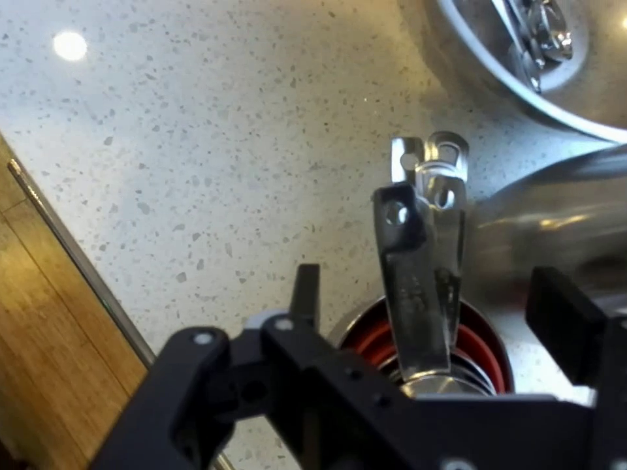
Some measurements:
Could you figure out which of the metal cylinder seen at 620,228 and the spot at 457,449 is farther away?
The metal cylinder seen at 620,228.
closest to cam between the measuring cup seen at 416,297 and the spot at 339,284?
The measuring cup seen at 416,297.
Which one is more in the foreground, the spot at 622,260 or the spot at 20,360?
The spot at 622,260.
